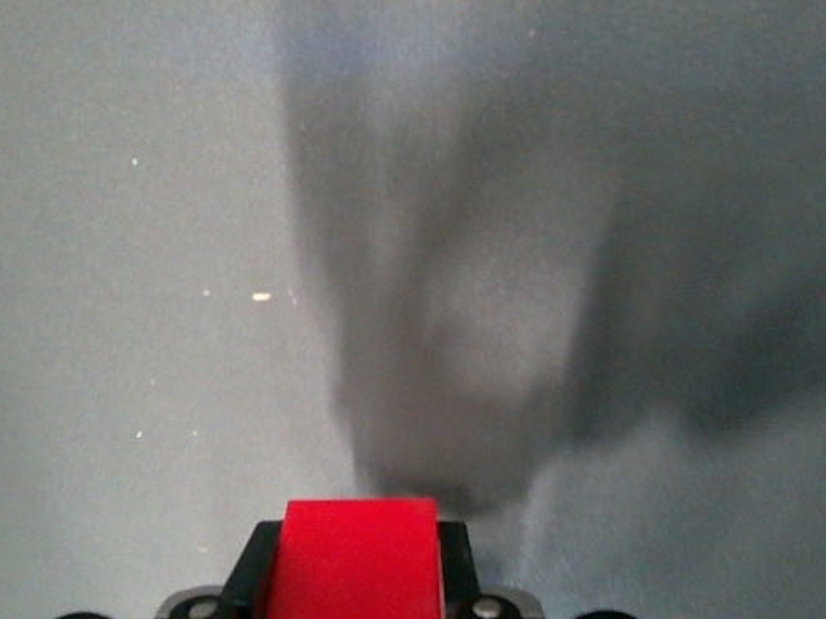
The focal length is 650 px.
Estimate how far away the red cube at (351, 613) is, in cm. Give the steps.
Real span ≈ 3.4 cm
Edge pixels: (266, 613), (443, 613)
Span in the image = 443 - 266 = 177 px
Depth = focal length · real span / span in the image = 650 · 3.4 / 177 = 12.5 cm
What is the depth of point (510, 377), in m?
0.14
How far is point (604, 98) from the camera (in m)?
0.11
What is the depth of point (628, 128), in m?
0.11
